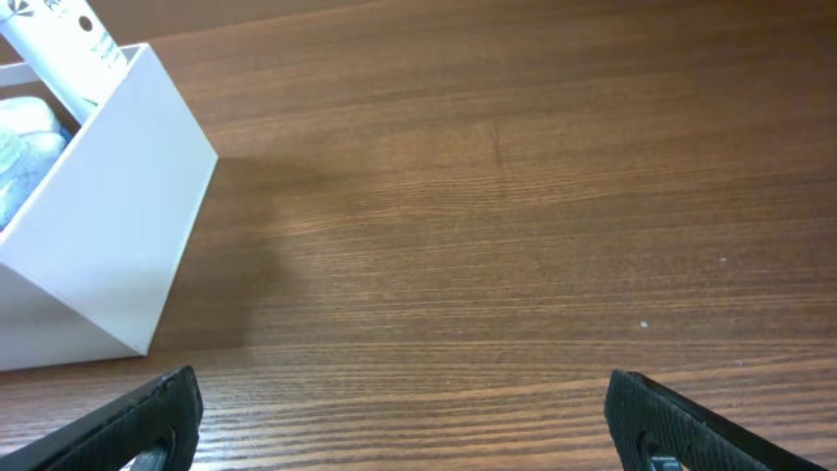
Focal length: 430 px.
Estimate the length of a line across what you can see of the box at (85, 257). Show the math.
Physical span ≈ 20.8 cm
Opposite edges: (47, 364), (158, 60)
Span in pixels = √((158 - 47)² + (364 - 60)²) = 324 px
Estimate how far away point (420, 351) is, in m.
0.231
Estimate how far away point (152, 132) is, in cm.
28.3
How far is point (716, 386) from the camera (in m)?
0.201
